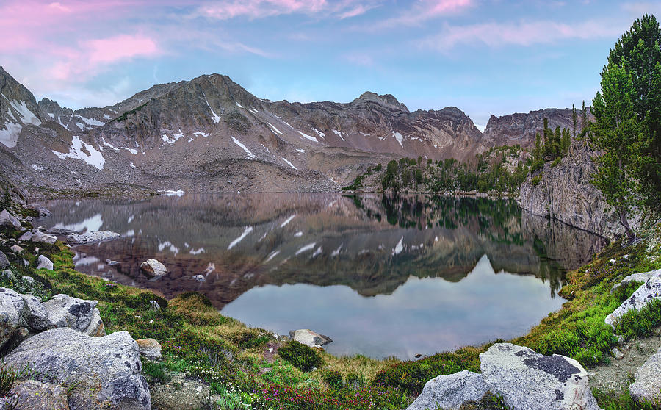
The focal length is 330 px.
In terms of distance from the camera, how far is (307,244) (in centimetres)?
4634

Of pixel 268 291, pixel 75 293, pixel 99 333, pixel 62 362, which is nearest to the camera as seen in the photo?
pixel 62 362

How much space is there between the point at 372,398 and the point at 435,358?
5543 mm

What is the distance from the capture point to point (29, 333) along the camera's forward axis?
835cm

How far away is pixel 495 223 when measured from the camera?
68.0 m

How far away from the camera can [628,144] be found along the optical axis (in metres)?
26.4

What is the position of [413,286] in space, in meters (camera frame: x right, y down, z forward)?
(7.24, 7.05, 28.44)

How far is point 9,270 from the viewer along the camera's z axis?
16406 mm

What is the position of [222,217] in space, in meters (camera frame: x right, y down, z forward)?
(-23.90, 2.86, 72.69)

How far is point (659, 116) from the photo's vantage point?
27.2 m

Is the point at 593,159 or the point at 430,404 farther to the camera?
the point at 593,159

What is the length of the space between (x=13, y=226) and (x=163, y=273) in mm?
20963

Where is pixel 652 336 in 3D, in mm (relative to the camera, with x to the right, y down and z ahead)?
(9727, 3982, 9883)

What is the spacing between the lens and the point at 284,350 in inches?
609

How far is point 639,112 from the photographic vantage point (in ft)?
92.7

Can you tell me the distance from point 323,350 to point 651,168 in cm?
2982

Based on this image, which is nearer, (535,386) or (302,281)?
(535,386)

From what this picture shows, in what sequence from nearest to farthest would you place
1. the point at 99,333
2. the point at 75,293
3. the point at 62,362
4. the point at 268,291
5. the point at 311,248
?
the point at 62,362 < the point at 99,333 < the point at 75,293 < the point at 268,291 < the point at 311,248

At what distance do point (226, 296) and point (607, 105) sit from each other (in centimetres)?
3566

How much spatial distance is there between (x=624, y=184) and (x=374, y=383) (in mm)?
27472

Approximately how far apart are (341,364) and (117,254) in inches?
1306

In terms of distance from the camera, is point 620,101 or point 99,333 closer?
point 99,333

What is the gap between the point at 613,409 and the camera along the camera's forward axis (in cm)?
682
